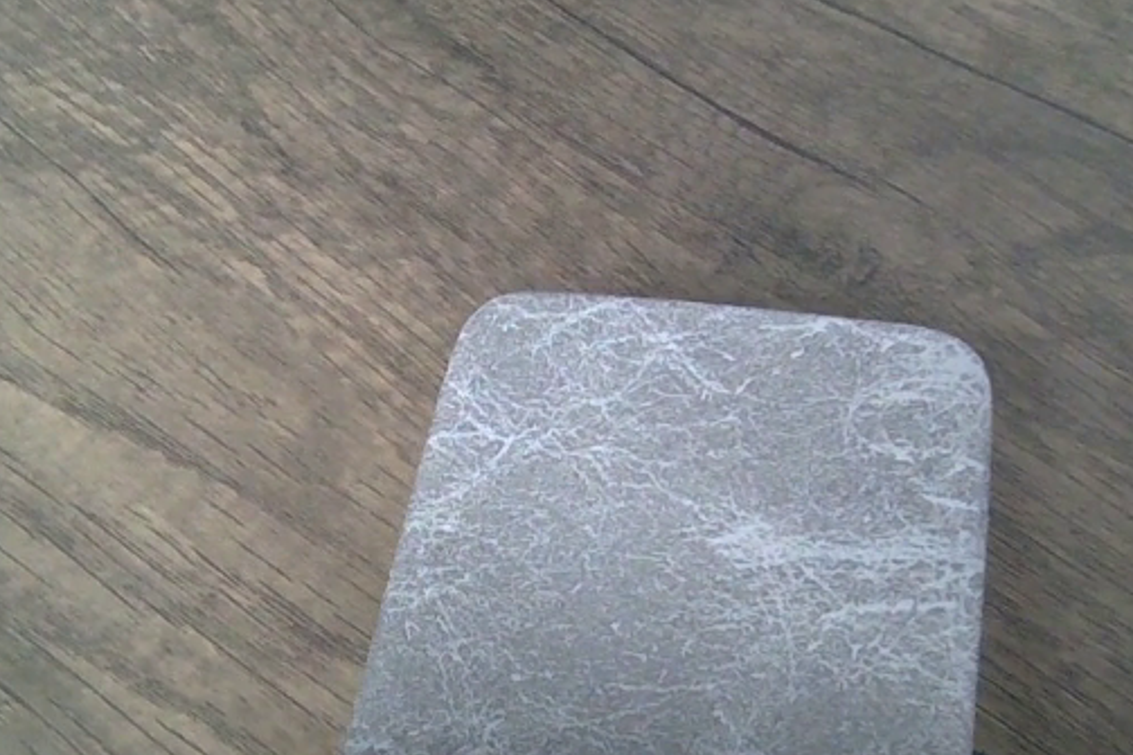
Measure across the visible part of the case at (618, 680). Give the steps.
Physical size ≈ 6.4 cm
Edge pixels: (367, 661), (974, 709)
Size in pixels = √((974 − 367)² + (709 − 661)²) = 609 px
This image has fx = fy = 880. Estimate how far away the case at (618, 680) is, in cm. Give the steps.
Depth = focal length × physical size / size in pixels = 880 × 6.4 / 609 = 9.2 cm
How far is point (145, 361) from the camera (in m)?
0.15
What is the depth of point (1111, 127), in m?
0.15
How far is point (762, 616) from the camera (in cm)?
9.3
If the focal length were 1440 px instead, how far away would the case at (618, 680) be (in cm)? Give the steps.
Depth = focal length × physical size / size in pixels = 1440 × 6.4 / 609 = 15.1 cm
